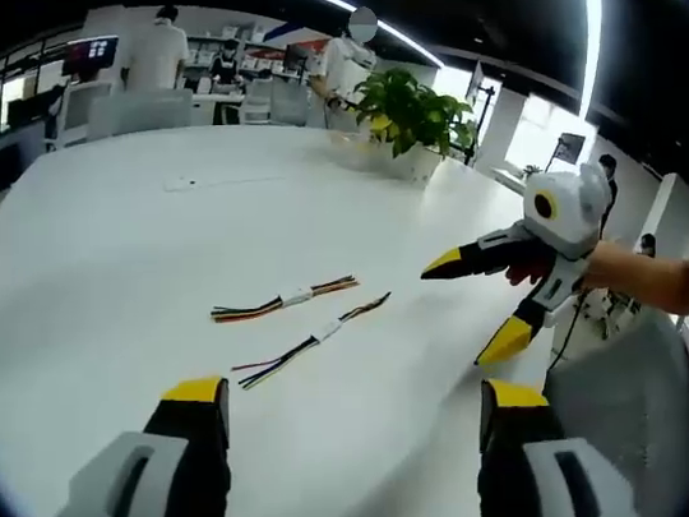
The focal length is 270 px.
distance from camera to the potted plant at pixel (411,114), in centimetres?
approximately 61.9 cm
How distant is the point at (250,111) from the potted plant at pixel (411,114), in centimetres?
approximately 249.1 cm
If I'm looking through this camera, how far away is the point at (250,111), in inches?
approximately 96.6 in
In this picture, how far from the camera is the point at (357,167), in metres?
approximately 0.755 m
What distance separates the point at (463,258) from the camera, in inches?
approximately 9.8 in
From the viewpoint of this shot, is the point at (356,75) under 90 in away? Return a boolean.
true
